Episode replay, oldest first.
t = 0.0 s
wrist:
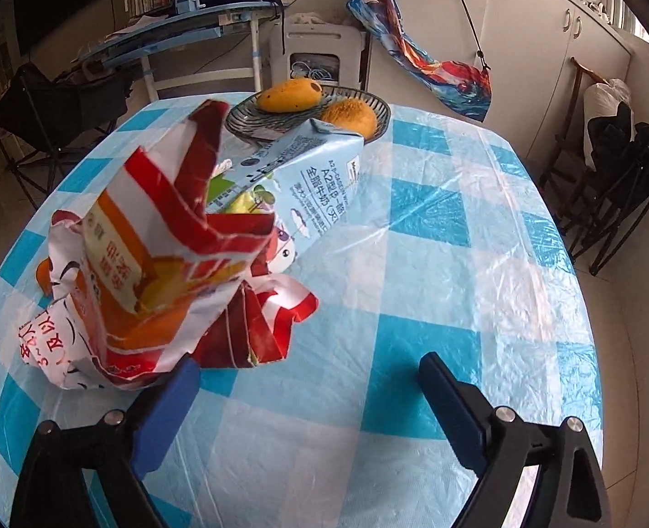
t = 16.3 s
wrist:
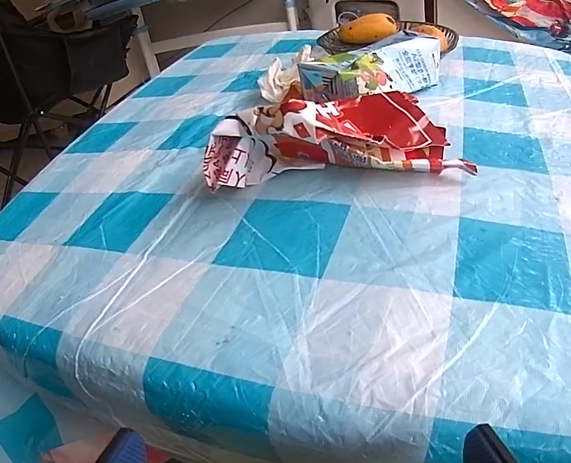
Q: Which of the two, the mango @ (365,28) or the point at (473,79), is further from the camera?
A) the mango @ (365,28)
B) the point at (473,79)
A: A)
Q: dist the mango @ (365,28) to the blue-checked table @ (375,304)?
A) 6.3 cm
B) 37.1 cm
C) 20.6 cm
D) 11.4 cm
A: B)
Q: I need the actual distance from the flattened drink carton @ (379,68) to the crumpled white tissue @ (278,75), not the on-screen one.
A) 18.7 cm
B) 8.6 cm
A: B)
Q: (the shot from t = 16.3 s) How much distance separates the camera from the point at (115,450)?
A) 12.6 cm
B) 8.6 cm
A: B)
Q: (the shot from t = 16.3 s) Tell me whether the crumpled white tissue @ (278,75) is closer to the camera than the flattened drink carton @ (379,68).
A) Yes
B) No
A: B)
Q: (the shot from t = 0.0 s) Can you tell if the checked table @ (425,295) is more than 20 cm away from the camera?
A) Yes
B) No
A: B)
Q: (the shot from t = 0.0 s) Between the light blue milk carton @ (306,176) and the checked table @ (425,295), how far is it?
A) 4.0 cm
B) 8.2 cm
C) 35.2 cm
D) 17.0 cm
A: B)
